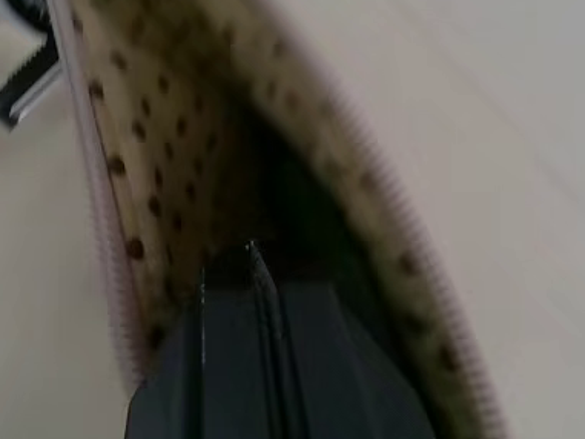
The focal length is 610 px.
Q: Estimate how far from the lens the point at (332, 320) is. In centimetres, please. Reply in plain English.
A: The point at (332, 320) sits about 7.0 centimetres away.
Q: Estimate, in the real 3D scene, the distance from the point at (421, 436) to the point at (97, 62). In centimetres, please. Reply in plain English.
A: About 7.2 centimetres, straight-line.
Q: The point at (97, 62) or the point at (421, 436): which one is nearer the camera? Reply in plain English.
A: Pretty sure it's the point at (421, 436).
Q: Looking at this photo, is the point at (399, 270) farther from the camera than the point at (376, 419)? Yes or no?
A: Yes.
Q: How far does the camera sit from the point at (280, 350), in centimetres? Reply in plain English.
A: It's about 6.7 centimetres away.
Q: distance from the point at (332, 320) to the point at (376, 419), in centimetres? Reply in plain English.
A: approx 1.2 centimetres
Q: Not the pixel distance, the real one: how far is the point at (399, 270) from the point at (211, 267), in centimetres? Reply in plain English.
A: 2.6 centimetres or so.
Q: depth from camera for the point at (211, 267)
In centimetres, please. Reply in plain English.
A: 7.8 centimetres.
